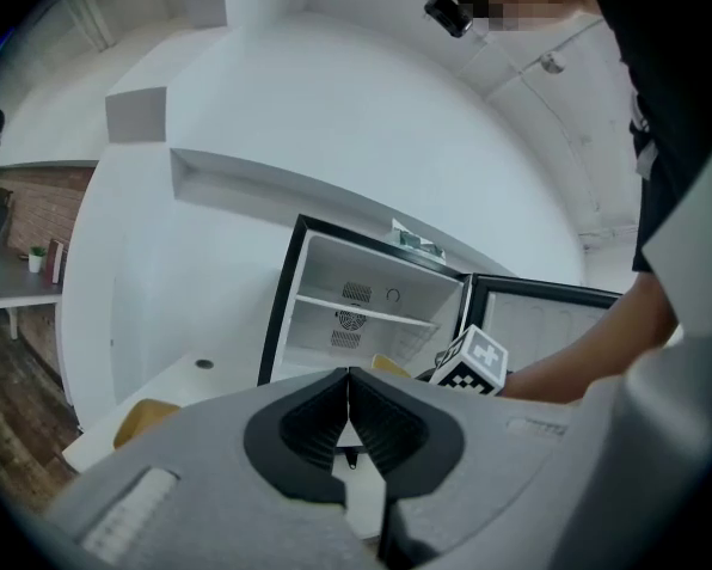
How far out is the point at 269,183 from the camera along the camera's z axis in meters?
0.604

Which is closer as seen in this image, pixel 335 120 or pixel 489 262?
pixel 335 120

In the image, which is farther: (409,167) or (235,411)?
(409,167)

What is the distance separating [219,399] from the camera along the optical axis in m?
0.060

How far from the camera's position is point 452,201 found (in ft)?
2.408

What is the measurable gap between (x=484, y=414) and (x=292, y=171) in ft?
2.231

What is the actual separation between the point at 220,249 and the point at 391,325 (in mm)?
690

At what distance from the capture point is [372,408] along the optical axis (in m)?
0.084

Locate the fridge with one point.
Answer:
(364, 306)

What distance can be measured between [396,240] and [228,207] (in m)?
0.649

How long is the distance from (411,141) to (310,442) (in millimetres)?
971

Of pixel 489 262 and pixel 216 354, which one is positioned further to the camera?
pixel 489 262

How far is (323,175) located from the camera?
1.789 feet

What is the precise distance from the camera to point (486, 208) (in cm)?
83.0

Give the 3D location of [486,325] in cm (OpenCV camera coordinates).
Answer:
(27.7, 8.7, 33.2)

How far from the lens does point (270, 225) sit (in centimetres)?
63.9

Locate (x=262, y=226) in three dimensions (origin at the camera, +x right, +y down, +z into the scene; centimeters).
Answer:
(-36.3, -22.6, 62.9)

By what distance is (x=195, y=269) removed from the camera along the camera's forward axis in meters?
0.552
